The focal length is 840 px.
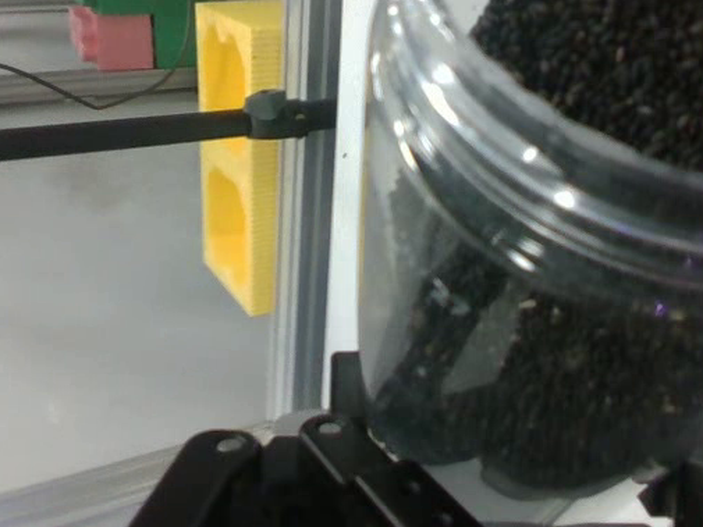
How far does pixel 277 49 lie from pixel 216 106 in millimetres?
127

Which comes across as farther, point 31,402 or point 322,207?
point 31,402

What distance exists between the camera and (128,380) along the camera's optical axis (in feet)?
3.323

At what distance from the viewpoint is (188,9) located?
1.919m

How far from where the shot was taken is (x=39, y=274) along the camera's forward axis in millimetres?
1181

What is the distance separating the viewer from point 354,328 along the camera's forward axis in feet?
2.012

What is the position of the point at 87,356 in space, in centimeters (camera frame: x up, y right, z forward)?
(-11.5, -32.5, 104.2)

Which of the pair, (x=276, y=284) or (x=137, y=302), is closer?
(x=276, y=284)

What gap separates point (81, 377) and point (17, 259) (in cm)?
28.8

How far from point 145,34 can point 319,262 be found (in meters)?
1.316

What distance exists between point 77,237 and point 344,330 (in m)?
0.769

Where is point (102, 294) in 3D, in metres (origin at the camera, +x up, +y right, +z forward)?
(-0.042, -0.341, 1.155)

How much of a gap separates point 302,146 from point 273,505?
611 millimetres

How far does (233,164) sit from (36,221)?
61.9 centimetres

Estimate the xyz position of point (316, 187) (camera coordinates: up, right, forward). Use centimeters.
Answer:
(6.8, -3.1, 74.4)

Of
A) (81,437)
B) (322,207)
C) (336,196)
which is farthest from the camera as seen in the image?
(81,437)

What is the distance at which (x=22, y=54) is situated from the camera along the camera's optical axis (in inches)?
82.41

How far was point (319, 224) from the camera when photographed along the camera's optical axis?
75.8 cm

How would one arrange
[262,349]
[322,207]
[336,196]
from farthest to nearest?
[262,349], [322,207], [336,196]

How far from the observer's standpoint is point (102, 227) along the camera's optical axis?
4.289 feet

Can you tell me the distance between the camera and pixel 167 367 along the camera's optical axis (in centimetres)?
103.7

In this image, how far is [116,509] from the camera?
76.7 cm

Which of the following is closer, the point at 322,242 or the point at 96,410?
the point at 322,242
